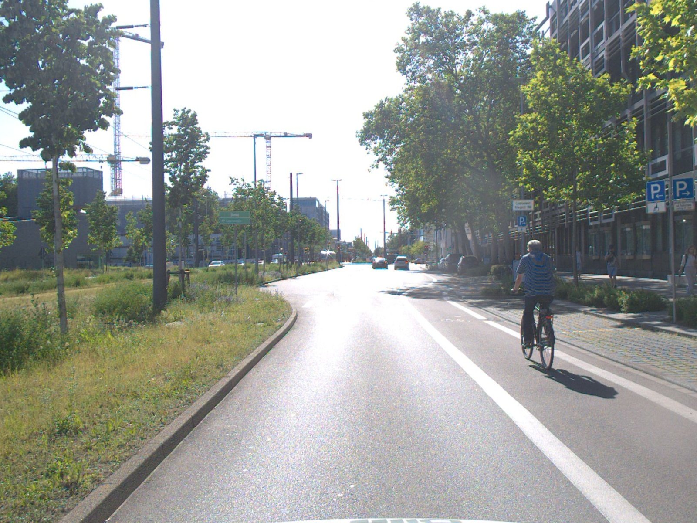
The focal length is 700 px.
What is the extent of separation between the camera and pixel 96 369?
367 inches

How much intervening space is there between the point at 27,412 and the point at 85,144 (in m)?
5.30

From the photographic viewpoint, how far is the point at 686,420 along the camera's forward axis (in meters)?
6.64

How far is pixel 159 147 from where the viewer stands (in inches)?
745

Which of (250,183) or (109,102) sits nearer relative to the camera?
(109,102)

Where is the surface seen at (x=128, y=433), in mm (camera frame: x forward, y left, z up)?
(5887, 1820, -1355)

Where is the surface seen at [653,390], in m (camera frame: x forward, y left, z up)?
(8.13, -3.57, -1.44)

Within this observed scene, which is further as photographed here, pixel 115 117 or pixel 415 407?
pixel 115 117

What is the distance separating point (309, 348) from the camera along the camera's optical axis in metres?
12.3

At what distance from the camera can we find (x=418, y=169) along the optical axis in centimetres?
4789

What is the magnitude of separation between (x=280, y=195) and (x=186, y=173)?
35.9m

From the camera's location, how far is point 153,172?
18.9 meters

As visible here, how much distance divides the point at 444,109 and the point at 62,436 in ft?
126

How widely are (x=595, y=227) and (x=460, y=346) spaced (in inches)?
1408

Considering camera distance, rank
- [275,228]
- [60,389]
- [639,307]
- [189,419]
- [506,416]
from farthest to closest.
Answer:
[275,228] > [639,307] > [60,389] > [506,416] > [189,419]

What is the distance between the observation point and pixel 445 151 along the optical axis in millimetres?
44236

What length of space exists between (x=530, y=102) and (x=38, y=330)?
57.5 feet

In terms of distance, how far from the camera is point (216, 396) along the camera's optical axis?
7454 mm

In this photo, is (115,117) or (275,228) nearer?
(115,117)

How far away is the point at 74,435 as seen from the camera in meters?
5.96

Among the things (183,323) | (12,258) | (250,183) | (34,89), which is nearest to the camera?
(34,89)

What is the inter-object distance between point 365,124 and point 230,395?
4084 cm

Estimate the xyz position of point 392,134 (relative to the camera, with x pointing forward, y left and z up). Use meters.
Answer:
(46.90, -2.94, 8.11)
